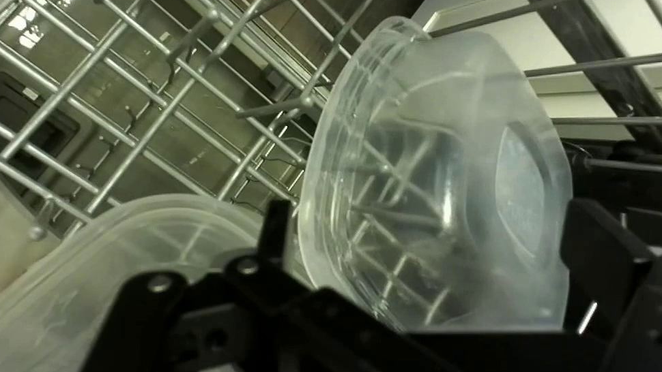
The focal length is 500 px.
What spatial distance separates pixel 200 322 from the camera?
4.38 inches

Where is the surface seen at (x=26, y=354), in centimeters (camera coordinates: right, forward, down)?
(-11.3, 19.0, 6.3)

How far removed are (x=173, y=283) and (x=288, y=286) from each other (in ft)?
0.08

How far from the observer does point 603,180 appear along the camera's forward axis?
33.0cm

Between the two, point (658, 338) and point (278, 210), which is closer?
point (658, 338)

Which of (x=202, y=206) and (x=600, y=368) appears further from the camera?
(x=202, y=206)

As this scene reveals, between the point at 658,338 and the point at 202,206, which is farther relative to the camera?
the point at 202,206

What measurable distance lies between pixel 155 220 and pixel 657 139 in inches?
10.72

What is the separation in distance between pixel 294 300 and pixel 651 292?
2.78 inches

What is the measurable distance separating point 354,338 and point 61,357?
15.4 cm

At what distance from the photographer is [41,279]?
19.8 centimetres

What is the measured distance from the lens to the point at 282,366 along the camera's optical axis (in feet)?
0.32

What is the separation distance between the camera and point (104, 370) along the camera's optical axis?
3.35 inches

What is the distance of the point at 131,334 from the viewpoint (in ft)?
0.31

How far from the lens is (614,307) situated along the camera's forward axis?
5.19 inches

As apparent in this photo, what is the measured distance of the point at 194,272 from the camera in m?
0.21

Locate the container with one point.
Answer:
[441,177]

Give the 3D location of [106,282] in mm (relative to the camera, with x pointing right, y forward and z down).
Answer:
(-88, 200, 38)
